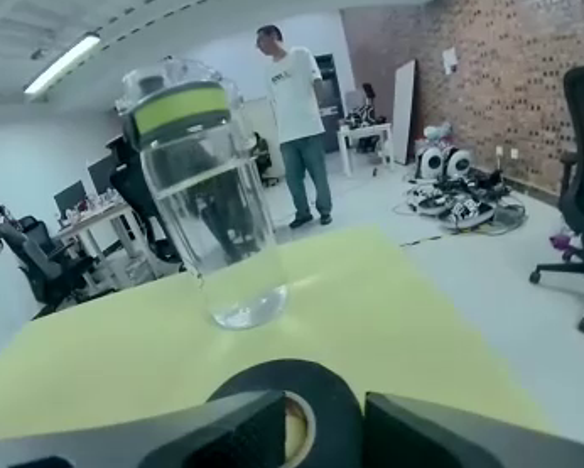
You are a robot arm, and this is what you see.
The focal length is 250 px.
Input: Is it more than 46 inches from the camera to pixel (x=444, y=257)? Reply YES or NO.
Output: YES.
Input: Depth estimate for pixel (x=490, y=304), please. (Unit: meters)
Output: 1.005 meters.
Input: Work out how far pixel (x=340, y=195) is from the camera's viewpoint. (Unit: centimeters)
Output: 334.4 centimeters.
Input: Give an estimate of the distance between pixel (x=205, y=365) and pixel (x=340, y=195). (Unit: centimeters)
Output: 330.4 centimeters.
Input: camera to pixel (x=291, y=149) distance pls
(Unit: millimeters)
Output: 2428 millimeters.
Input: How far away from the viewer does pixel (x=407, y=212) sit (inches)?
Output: 91.0 inches.
